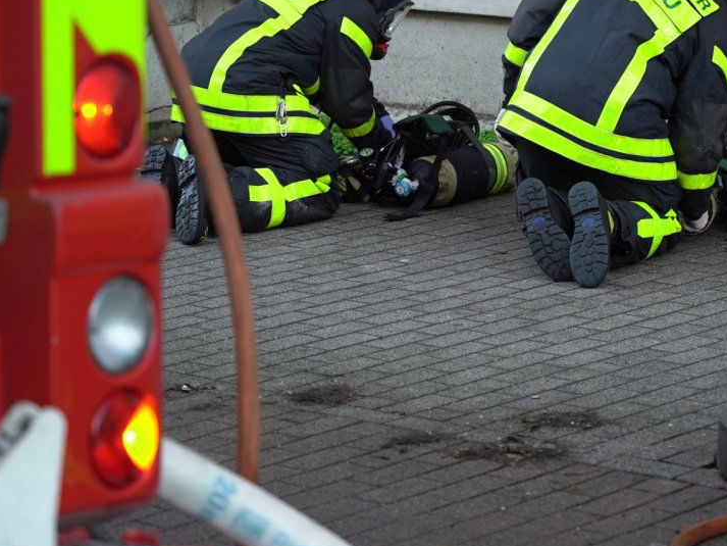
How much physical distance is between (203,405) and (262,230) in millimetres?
2619

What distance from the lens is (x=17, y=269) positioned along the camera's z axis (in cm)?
283

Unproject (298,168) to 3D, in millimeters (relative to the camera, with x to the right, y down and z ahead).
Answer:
(-289, -462, 8765)

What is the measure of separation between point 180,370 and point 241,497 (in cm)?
329

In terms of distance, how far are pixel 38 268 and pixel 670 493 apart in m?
2.64

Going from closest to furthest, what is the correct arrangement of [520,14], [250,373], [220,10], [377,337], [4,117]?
[4,117]
[250,373]
[377,337]
[520,14]
[220,10]

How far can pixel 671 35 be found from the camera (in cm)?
768

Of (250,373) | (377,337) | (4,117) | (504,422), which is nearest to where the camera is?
(4,117)

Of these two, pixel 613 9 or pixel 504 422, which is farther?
pixel 613 9

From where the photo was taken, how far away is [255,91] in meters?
8.59

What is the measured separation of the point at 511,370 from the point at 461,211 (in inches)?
107

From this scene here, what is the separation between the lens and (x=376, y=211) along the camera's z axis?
29.5ft

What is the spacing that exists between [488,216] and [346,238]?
0.75m

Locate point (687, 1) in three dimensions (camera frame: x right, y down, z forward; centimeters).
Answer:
(129, -108, 772)

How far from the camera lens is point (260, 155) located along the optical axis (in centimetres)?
876

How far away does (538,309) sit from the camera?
7.17m

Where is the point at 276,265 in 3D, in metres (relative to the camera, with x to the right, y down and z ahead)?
(-0.35, -0.03, 7.98)

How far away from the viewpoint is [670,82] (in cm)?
776

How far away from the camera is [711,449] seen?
542 centimetres

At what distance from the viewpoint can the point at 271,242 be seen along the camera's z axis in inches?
331

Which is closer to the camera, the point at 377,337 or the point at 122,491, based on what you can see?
the point at 122,491

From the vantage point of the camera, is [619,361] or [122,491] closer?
[122,491]

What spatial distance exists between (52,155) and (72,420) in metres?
0.38
